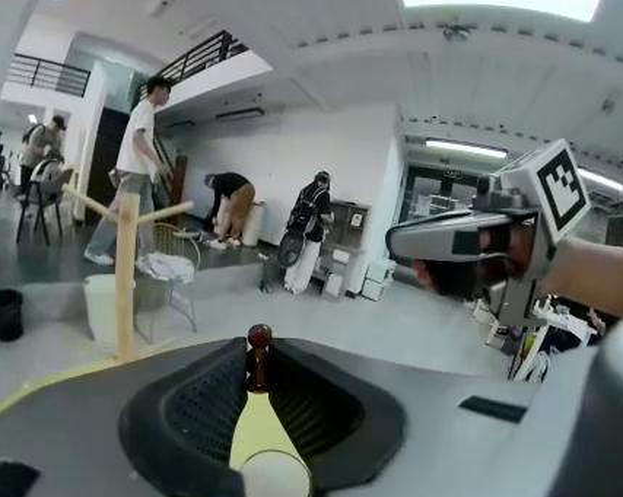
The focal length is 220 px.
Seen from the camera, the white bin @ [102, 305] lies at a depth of 37 in.
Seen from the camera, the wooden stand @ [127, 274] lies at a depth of 8 in.
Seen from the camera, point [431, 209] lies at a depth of 192 in.
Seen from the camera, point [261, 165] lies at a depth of 144 in.
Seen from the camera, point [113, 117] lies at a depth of 133 in.
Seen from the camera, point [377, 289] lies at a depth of 128 in.
